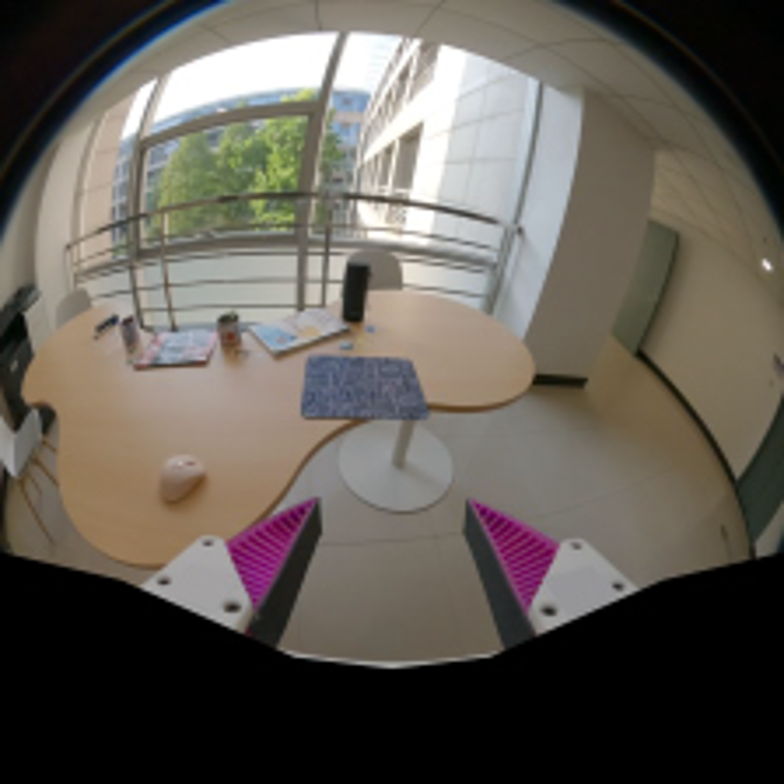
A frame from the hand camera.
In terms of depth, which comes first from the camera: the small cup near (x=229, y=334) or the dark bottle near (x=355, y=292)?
the small cup

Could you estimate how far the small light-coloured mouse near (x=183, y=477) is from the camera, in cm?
about 44.6 cm

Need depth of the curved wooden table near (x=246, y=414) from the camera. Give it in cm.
about 64.0 cm

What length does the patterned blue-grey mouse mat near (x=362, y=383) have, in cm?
about 30.0 cm

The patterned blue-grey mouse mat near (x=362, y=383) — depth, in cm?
about 78.5 cm

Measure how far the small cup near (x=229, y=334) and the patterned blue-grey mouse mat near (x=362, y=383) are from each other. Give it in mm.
about 432 mm

